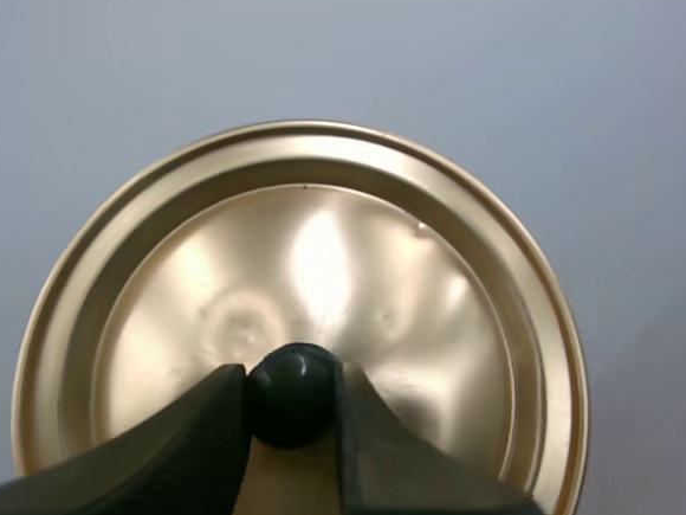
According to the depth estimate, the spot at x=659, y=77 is 0.375 m from the camera.
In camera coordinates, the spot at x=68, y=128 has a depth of 0.354 m.
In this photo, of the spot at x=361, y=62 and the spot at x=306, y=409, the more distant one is the spot at x=361, y=62.
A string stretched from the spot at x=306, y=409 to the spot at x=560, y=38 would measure 0.359 m.
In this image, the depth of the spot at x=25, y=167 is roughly 0.359 m.
